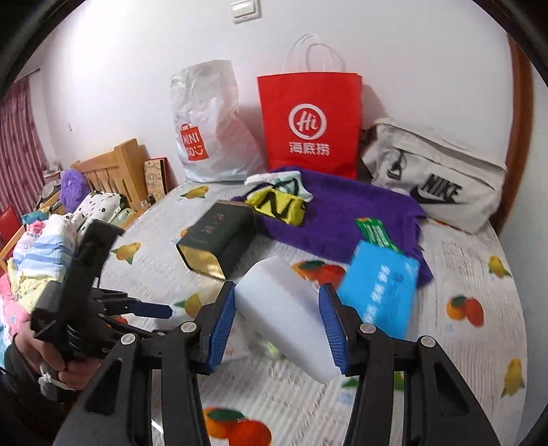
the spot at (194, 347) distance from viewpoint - 7 cm
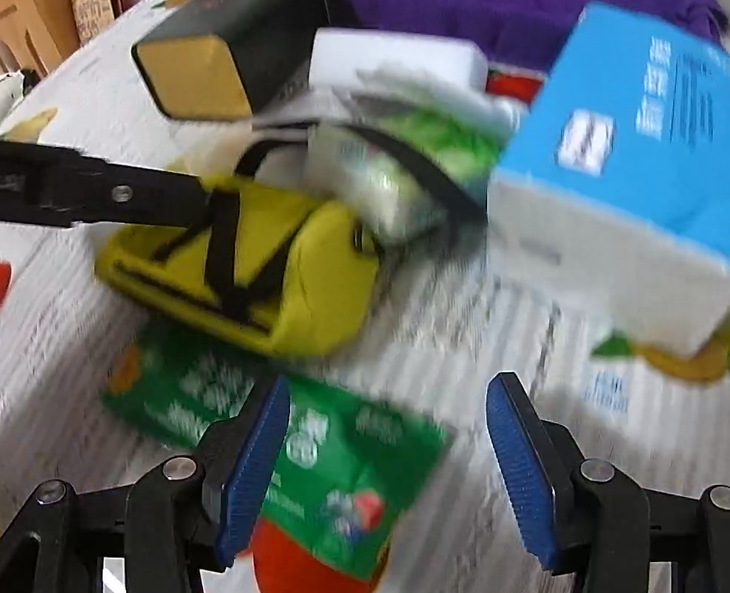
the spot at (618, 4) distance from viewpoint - 28 cm
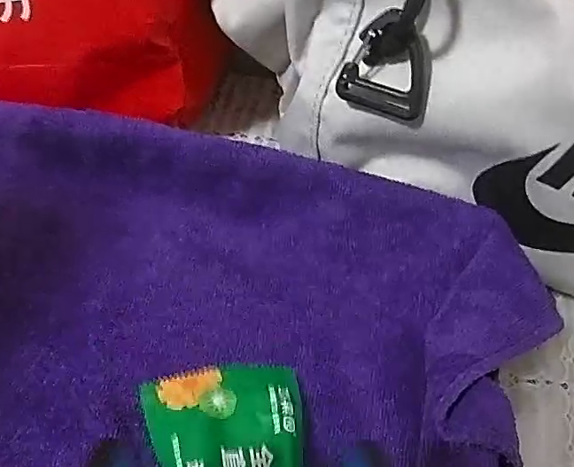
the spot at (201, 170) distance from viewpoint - 23 cm
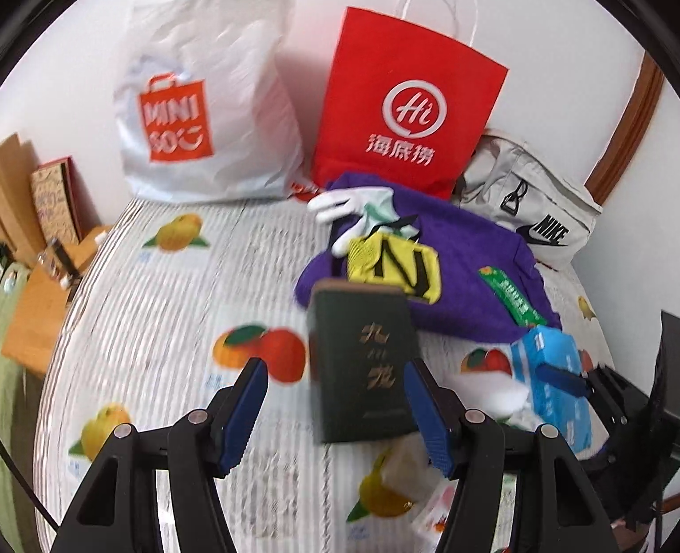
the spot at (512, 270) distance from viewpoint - 38 cm
